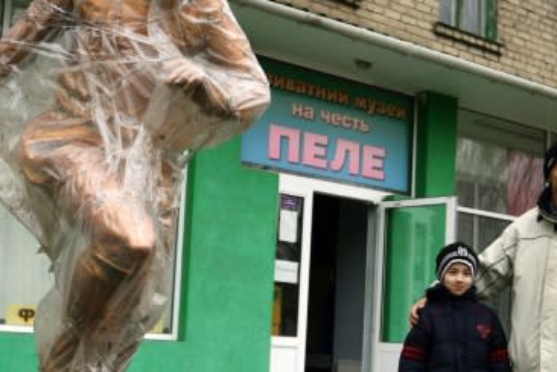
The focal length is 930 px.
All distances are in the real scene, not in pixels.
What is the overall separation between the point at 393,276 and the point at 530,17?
397cm

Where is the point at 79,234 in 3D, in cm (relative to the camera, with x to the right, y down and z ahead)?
(-68, 16, 314)

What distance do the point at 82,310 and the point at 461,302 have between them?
73.0 inches

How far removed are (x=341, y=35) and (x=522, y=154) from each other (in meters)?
4.30

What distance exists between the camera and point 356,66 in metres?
10.2

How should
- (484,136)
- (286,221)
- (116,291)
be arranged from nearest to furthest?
1. (116,291)
2. (286,221)
3. (484,136)

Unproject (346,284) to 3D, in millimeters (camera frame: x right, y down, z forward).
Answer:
(874, 1271, 11998)

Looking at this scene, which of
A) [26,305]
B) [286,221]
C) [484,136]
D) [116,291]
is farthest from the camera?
[484,136]

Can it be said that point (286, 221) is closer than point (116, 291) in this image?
No

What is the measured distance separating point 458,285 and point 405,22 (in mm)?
6956

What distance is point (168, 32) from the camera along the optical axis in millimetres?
3401

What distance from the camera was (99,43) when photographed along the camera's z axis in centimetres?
333

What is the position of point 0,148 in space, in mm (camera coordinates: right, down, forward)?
(-1061, -142, 3531)

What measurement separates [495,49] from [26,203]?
910 centimetres

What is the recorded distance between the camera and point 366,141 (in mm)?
10781

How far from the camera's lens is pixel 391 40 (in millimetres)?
9477

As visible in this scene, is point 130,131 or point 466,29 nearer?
point 130,131

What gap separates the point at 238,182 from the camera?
30.8 feet

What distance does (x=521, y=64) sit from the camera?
12005 millimetres

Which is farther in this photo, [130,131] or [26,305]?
[26,305]

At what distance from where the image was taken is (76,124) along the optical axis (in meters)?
3.32

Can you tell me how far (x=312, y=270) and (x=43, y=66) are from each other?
32.2 ft

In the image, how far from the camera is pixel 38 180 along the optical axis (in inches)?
129
